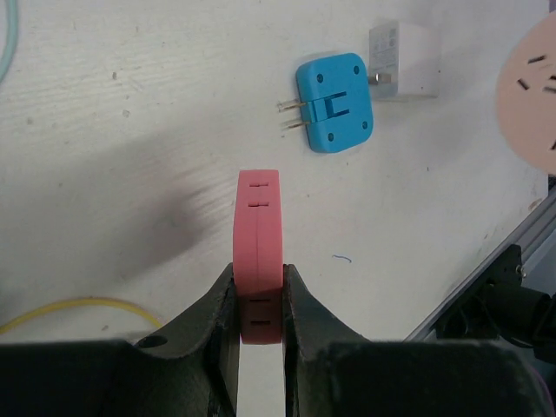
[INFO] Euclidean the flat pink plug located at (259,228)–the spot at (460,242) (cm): 35.9
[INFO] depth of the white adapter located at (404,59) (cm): 25.1
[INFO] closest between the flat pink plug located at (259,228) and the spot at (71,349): spot at (71,349)
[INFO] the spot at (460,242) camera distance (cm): 39.7
